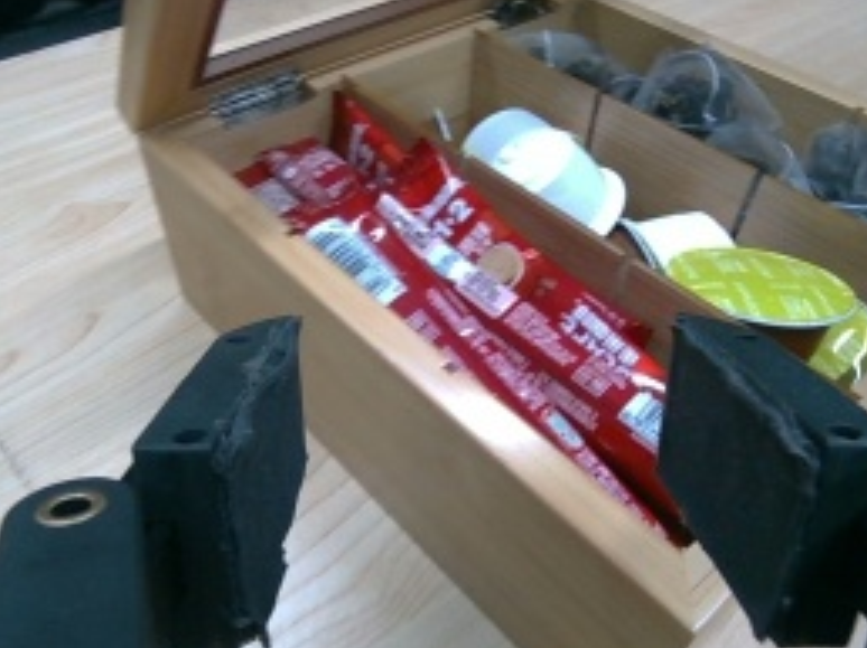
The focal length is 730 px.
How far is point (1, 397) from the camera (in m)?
0.262
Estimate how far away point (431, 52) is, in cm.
29.6
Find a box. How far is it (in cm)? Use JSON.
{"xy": [596, 599], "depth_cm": 15.9}
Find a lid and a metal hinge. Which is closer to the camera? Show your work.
Lid: pixel (764, 287), depth ≈ 20.7 cm
Metal hinge: pixel (270, 95), depth ≈ 26.6 cm
Depths: 20.7 < 26.6
Closer: lid
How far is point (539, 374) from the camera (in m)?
0.206
